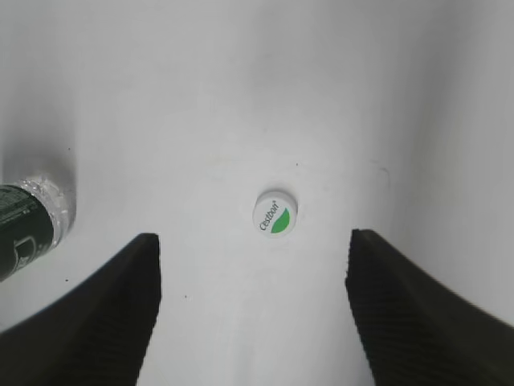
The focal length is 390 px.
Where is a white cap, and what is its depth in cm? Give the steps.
Position in the image: (275, 211)
Endpoints: (275, 191), (275, 237)
Size in pixels = 237 - 191 = 46 px
Real size ≈ 3.3 cm
Depth = focal length · real size / size in pixels = 390 · 3.3 / 46 = 28.0 cm
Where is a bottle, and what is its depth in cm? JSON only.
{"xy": [36, 208], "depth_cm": 27.5}
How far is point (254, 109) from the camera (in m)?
0.275
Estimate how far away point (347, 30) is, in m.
0.254
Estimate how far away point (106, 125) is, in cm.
29.2
